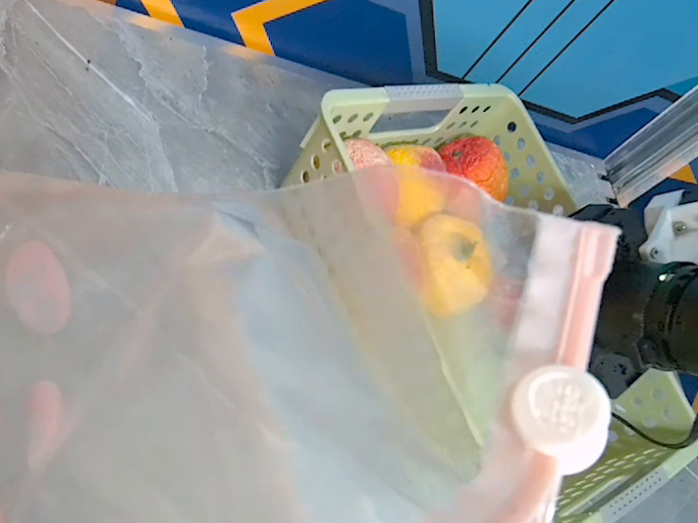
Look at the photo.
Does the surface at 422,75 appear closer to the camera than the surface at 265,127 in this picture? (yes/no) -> No
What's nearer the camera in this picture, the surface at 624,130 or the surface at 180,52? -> surface at 180,52
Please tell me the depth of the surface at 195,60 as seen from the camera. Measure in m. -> 0.510
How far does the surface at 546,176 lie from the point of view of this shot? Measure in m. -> 0.551
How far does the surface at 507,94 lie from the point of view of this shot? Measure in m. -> 0.558
